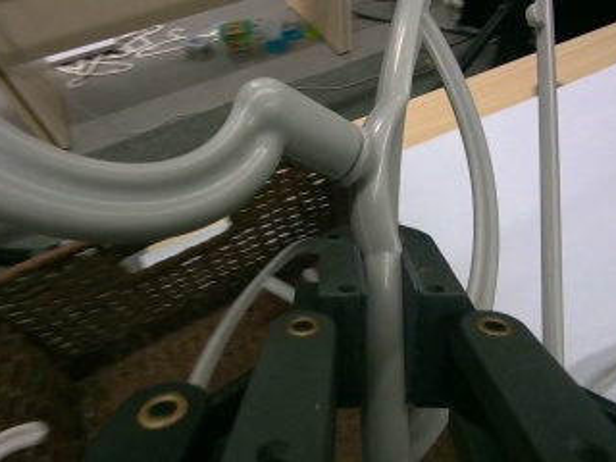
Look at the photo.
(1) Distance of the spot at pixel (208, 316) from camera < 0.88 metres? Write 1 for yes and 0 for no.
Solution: 1
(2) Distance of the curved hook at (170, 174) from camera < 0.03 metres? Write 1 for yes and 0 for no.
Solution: 0
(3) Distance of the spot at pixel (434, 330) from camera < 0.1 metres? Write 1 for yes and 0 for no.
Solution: 1
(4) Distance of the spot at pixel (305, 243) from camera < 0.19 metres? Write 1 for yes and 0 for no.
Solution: 0
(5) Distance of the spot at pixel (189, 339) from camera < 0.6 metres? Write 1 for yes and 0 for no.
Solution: 1
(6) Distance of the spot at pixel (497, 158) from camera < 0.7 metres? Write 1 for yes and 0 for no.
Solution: 1
